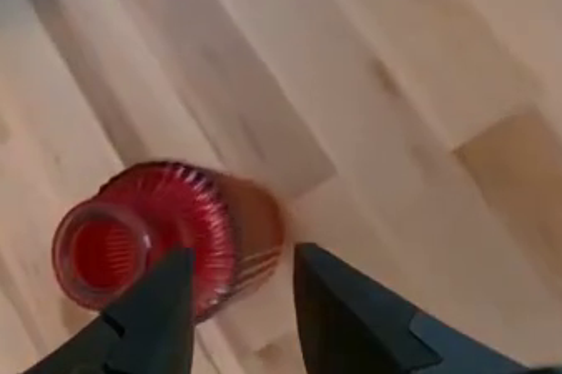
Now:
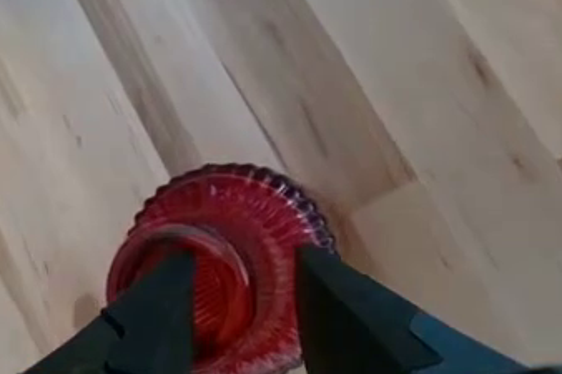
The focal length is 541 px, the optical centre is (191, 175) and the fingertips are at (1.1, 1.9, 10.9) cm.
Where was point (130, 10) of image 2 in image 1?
[95, 45]
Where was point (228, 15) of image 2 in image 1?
[175, 45]
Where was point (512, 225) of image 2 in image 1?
[417, 208]
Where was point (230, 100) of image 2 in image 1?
[180, 117]
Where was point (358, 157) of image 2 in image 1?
[289, 158]
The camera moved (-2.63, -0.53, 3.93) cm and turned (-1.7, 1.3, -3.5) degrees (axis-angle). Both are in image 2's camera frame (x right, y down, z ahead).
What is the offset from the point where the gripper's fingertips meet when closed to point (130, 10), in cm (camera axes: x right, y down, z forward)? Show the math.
Match in image 1: (95, 45)
Lens distortion: small
With the camera's turn undone = (95, 45) rotated by (1.7, -1.3, 3.5) degrees = (90, 21)
Shift in x = 90 − 130 = -40 px
Pixels from centre = 90 − 191 = -101 px
Depth = (focal length × move right − pixels from centre × move ahead) ÷ shift = (541 × (-2.63) − (-101) × 3.93) ÷ (-40) = (-1422.83 − (-396.93)) ÷ (-40) = -1025.9 ÷ (-40) = 25.6 cm
Right of the camera = (x − centre x) × depth ÷ focal length = (130 − 191) × 25.6 ÷ 541 = -2.9 cm
Down from the camera = (y − centre y) × depth ÷ focal length = (10 − 175) × 25.6 ÷ 541 = -7.8 cm
Offset = (right, down, depth) − fingertips = (-2.9, -7.8, 25.6) − (1.1, 1.9, 10.9) = (-4.0, -9.7, 14.7) cm
Between the fingers? no
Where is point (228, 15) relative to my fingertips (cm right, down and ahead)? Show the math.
Match in image 1: (175, 45)
Lens distortion: small
With the camera's turn undone = (175, 45) rotated by (1.7, -1.3, 3.5) degrees = (171, 27)
Shift in x = 171 − 228 = -57 px
Pixels from centre = 171 − 191 = -20 px
Depth = (focal length × move right − pixels from centre × move ahead) ÷ shift = (541 × (-2.63) − (-20) × 3.93) ÷ (-57) = (-1422.83 − (-78.6)) ÷ (-57) = -1344.23 ÷ (-57) = 23.6 cm
Right of the camera = (x − centre x) × depth ÷ focal length = (228 − 191) × 23.6 ÷ 541 = 1.6 cm
Down from the camera = (y − centre y) × depth ÷ focal length = (15 − 175) × 23.6 ÷ 541 = -7.0 cm
Offset = (right, down, depth) − fingertips = (1.6, -7.0, 23.6) − (1.1, 1.9, 10.9) = (0.5, -8.9, 12.7) cm
Between the fingers? no
